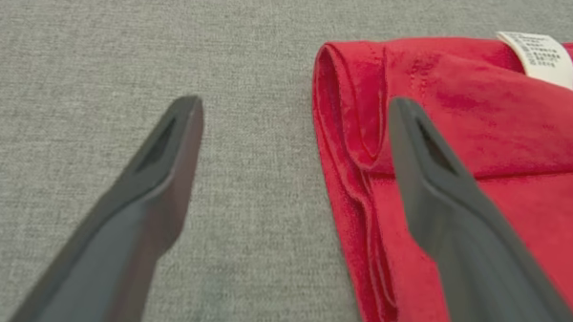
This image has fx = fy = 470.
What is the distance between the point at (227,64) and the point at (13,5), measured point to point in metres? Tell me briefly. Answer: 0.108 m
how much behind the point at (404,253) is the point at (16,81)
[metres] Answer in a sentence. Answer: It's 0.039 m farther away.
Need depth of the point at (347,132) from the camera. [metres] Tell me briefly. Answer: Maybe 0.166 m.
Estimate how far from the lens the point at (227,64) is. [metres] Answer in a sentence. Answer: Its depth is about 0.199 m.
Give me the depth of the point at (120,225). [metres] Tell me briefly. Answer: About 0.073 m.
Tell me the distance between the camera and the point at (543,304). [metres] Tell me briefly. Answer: Roughly 0.066 m.
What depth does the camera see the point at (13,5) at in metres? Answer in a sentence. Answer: The depth is 0.208 m.
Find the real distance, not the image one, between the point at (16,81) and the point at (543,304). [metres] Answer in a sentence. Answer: I'd say 0.190 m.
